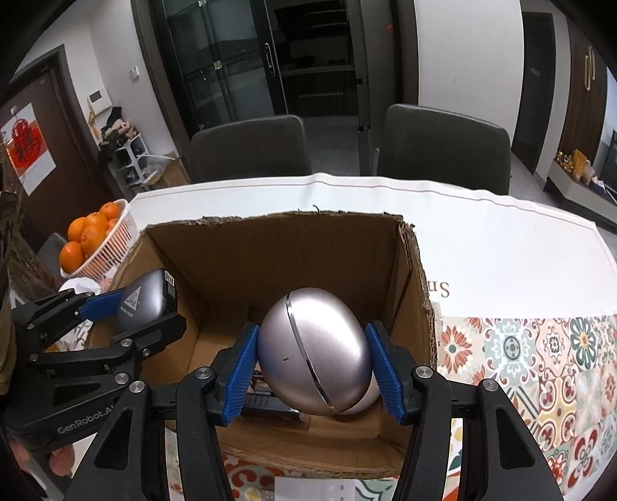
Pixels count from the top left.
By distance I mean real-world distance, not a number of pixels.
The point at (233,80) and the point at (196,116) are forty centimetres apart.
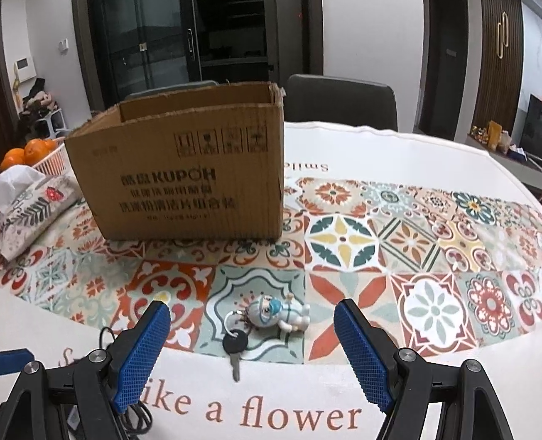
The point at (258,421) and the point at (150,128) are twenty-five centimetres apart.
